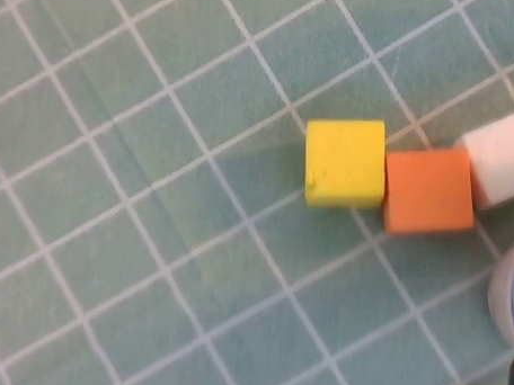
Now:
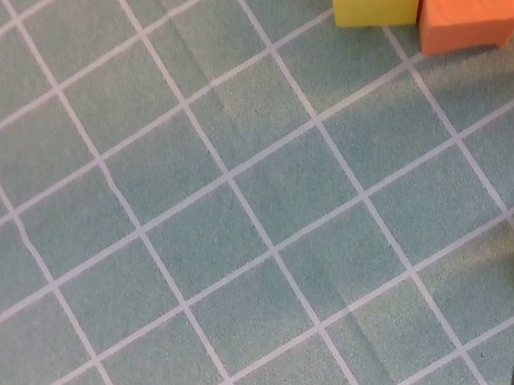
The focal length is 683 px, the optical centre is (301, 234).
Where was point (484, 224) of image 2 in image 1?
out of view
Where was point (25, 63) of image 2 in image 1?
[14, 223]
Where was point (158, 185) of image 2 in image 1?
[139, 345]
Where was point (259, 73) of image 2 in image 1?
[237, 243]
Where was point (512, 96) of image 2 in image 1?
[463, 275]
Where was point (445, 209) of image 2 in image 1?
[403, 378]
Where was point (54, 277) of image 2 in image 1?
out of view
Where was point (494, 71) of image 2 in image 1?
[447, 251]
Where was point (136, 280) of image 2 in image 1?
out of view
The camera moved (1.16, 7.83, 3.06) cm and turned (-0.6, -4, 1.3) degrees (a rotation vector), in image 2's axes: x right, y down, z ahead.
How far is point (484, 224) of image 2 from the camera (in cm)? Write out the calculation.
Match in image 1: out of view, so can't triangulate
Depth ≈ 30.8 cm
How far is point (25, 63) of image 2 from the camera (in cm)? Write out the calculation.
Match in image 1: (14, 223)
Lens distortion: small
Without the rotation = (14, 223) rotated by (0.6, 4, -1.3) degrees = (68, 222)
Disparity in y = 222 - 63 = 159 px
Pixels from centre = 222 - 234 = -12 px
Depth = (focal length * move down - pixels from centre * move ahead) / disparity = (683 * 7.83 - (-12) * 3.06) / 159 = (5347.89 - (-36.72)) / 159 = 5384.61 / 159 = 33.9 cm
